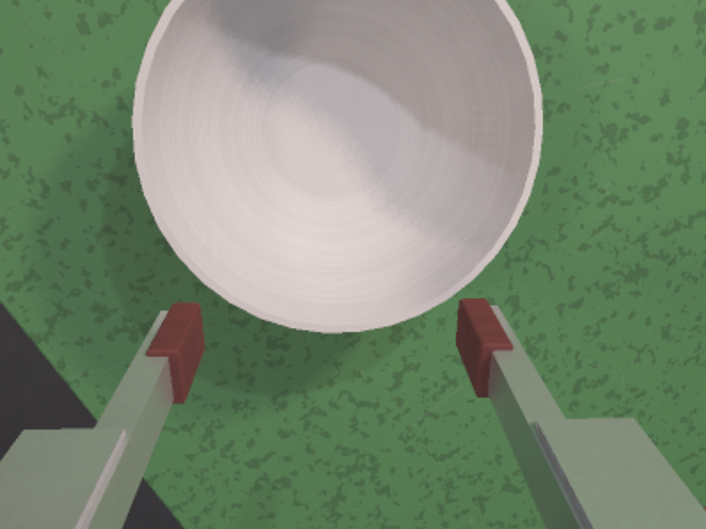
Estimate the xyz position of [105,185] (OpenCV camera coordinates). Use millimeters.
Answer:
(-108, -34, 253)

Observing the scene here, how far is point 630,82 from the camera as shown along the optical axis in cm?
27.1

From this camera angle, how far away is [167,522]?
123.4 cm

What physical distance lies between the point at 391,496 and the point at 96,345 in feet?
0.564

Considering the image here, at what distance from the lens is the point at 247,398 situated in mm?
291

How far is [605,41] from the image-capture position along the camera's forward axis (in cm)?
26.4

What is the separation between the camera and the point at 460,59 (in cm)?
23.5

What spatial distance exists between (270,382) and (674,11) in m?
0.255

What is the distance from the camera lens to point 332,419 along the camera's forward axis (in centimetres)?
30.1

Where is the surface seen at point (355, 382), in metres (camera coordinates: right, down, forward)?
(0.001, 0.059, 0.297)

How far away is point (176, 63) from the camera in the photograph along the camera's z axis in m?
0.210

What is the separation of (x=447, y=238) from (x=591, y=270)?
3.70 inches

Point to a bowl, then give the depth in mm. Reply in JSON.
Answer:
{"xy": [337, 121], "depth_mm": 254}

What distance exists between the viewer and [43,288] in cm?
26.2

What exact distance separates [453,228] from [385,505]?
16.4cm
